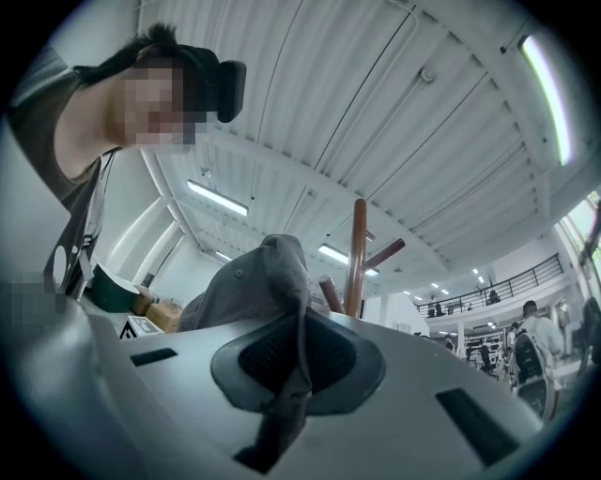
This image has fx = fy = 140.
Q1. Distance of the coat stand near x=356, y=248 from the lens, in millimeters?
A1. It's 275 millimeters away.

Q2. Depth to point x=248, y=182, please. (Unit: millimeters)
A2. Looks like 1960 millimeters.

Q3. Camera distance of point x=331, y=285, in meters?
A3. It's 0.175 meters away.

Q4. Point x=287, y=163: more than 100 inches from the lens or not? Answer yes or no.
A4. no

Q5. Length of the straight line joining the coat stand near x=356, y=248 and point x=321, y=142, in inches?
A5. About 54.4 inches apart.

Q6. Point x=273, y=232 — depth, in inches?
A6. Its depth is about 113.4 inches.

